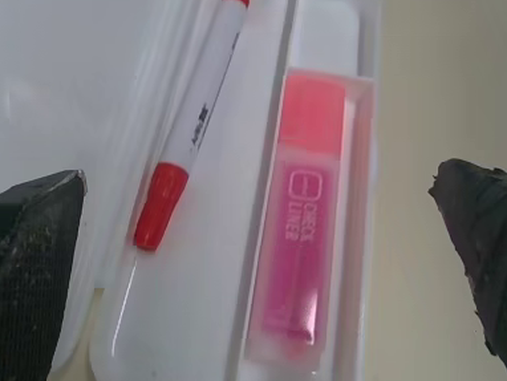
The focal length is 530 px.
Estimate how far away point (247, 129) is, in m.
0.22
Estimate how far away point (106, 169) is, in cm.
20.0
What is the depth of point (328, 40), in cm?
24.4
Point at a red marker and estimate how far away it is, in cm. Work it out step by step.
Location: (185, 140)
Edges: (178, 114), (208, 125)
Span in pixels = √((208 - 178)² + (125 - 114)²) = 32 px
Physical span ≈ 1.3 cm
Depth = focal length · physical span / span in pixels = 530 · 1.3 / 32 = 21.5 cm
